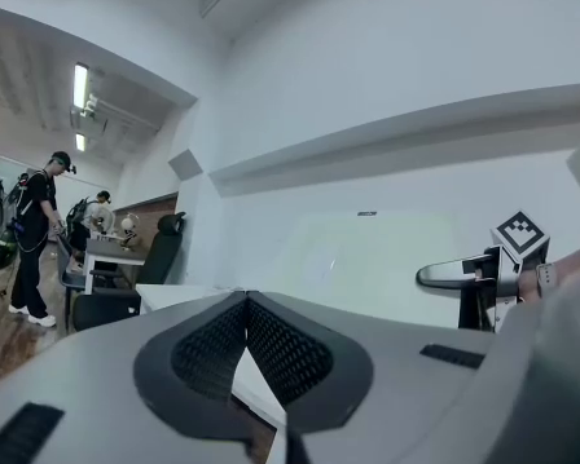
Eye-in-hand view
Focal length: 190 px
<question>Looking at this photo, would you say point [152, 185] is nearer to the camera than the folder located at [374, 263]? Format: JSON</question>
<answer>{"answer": false}</answer>
